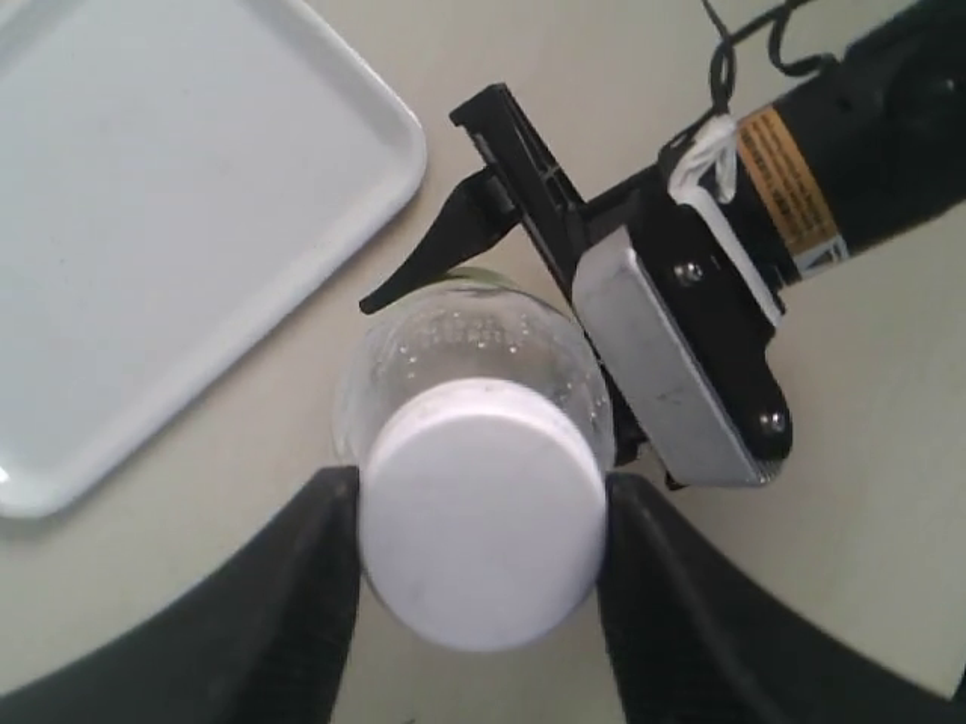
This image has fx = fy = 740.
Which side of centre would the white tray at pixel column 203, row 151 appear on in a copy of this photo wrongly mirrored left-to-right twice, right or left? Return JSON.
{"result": "left"}

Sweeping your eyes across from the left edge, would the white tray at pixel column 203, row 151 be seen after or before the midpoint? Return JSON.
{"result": "before"}

